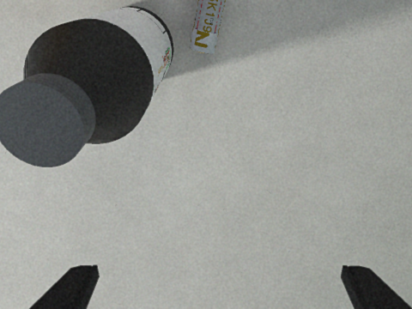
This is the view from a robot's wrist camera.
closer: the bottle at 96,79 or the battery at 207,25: The bottle.
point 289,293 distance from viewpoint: 36.9 cm.
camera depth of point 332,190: 31.4 cm.
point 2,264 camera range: 35.9 cm.
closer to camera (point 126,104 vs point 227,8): Point 126,104.
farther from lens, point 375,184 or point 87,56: Point 375,184.
